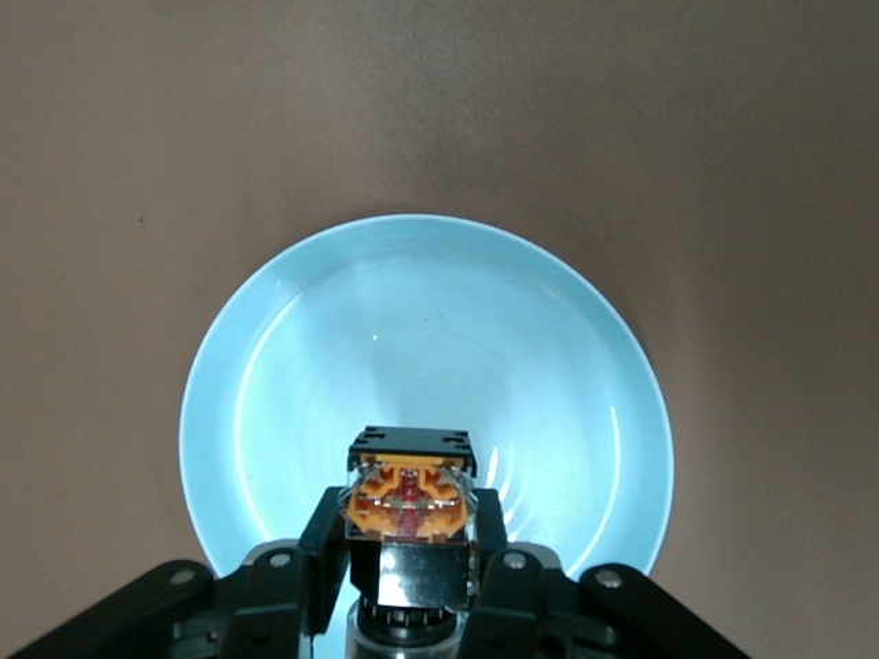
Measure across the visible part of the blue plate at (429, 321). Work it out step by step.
True size: about 17.7 cm
Edges: (184, 395), (659, 394)
Apparent size = sqrt((659 - 184)^2 + (395 - 394)^2) = 475 px
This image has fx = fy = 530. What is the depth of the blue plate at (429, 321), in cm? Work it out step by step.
Depth = focal length * true size / apparent size = 530 * 17.7 / 475 = 19.7 cm
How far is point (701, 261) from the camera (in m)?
0.196
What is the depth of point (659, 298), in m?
0.199
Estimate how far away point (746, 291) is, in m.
0.195
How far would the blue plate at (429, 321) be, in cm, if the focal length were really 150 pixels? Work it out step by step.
Depth = focal length * true size / apparent size = 150 * 17.7 / 475 = 5.6 cm
